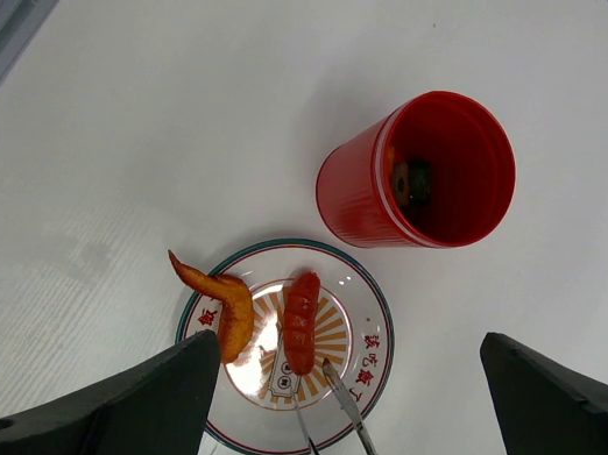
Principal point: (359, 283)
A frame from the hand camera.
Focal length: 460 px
(1) Using the camera axes x right, y down, z forward, what are the x, y, z coordinates of the red sausage in cm?
Solution: -5.3, 3.0, 40.5
